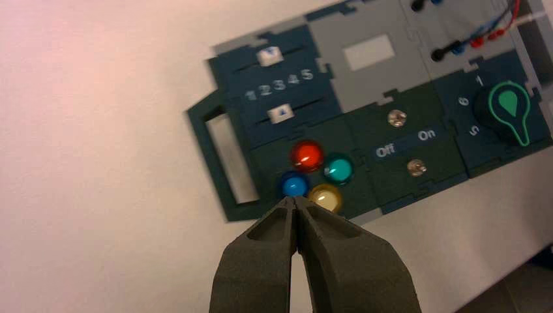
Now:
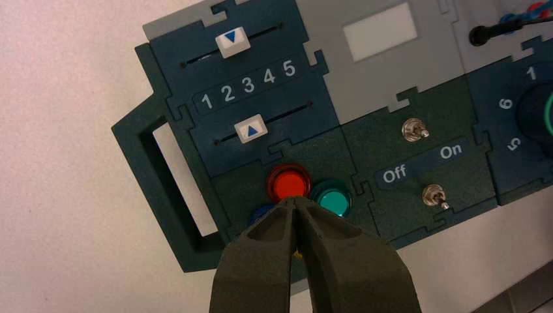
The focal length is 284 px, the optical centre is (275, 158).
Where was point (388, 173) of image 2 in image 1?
[381, 150]
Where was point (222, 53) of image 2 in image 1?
[264, 64]
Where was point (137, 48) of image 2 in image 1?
[207, 61]
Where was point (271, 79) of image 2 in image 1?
[296, 81]
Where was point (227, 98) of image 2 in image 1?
[266, 93]
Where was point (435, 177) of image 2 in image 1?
[417, 154]
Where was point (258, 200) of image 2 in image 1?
[285, 166]
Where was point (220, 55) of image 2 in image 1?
[262, 65]
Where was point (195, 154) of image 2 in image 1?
[241, 131]
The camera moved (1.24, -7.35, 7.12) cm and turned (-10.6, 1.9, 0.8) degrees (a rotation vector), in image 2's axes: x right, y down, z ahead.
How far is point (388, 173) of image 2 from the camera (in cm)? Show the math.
In image 1: (381, 150)
Lens distortion: small
Without the rotation = (381, 150) rotated by (10.6, -1.9, -0.8) degrees = (372, 95)
Parallax in y = 95 − 173 = -78 px
Pixels from centre = 95 − 158 = -63 px
Depth = (focal length × move down − pixels from centre × move ahead) ÷ parallax = (284 × (-7.35) − (-63) × 7.12) ÷ (-78) = (-2087.4 − (-448.56)) ÷ (-78) = -1638.84 ÷ (-78) = 21.0 cm
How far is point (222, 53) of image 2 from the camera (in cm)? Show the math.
In image 1: (264, 64)
Lens distortion: small
Without the rotation = (264, 64) rotated by (10.6, -1.9, -0.8) degrees = (251, 1)
Parallax in y = 1 − 53 = -52 px
Pixels from centre = 1 − 158 = -157 px
Depth = (focal length × move down − pixels from centre × move ahead) ÷ parallax = (284 × (-7.35) − (-157) × 7.12) ÷ (-52) = (-2087.4 − (-1117.84)) ÷ (-52) = -969.56 ÷ (-52) = 18.6 cm
